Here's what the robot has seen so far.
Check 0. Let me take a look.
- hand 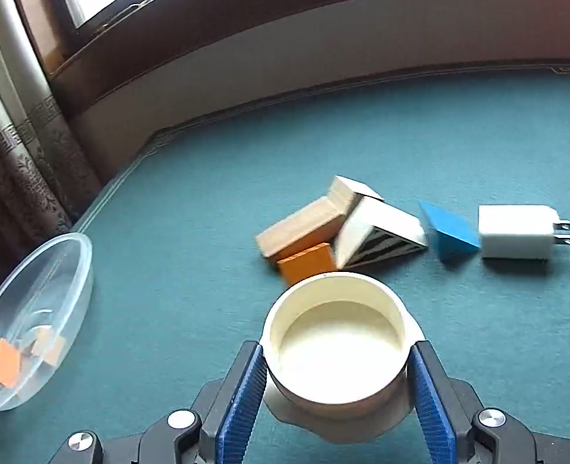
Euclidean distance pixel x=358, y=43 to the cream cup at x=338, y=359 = 46.2cm
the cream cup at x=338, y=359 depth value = 11.6cm
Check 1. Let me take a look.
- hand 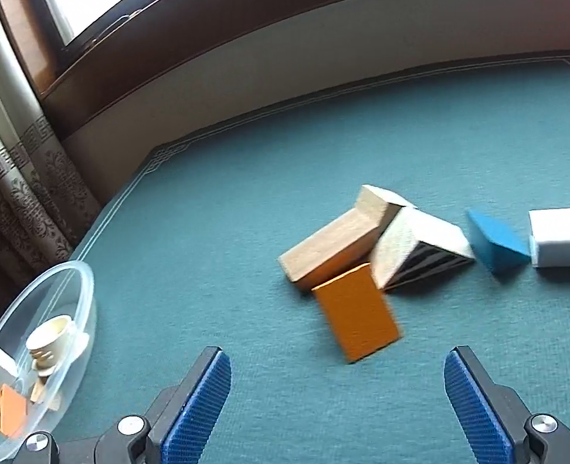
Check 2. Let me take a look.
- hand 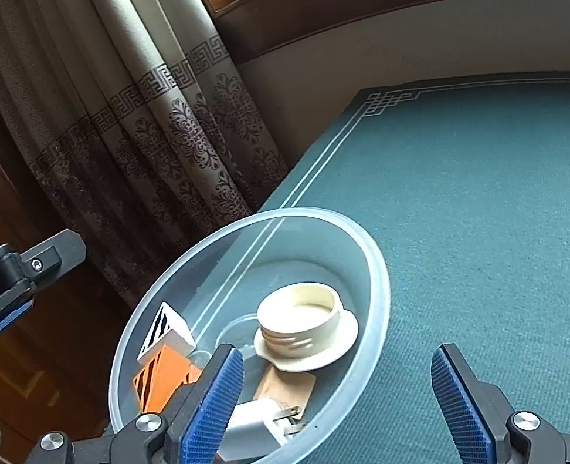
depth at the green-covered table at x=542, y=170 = 23.5cm
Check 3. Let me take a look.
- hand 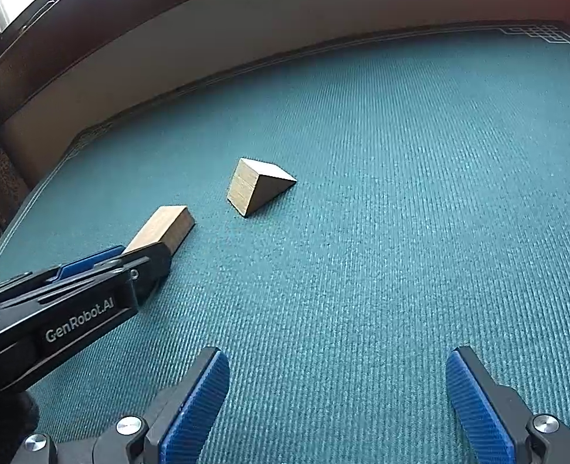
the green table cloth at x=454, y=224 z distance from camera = 15.7cm
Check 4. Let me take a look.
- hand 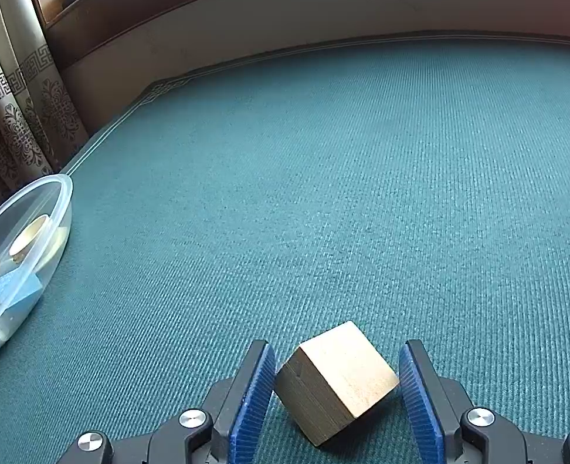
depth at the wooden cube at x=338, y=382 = 10.1cm
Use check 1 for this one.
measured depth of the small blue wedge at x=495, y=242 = 15.3cm
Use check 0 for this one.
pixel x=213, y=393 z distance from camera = 8.9cm
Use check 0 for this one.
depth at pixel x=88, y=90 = 61.3cm
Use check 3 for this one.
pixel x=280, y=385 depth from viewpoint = 13.3cm
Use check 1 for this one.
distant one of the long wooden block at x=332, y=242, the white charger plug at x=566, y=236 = The long wooden block
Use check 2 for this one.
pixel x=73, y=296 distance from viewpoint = 95.5cm
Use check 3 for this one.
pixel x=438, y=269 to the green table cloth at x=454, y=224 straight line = 2.8cm
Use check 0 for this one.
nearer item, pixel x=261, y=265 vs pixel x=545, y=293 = Pixel x=545, y=293
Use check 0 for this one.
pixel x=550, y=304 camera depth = 14.7cm
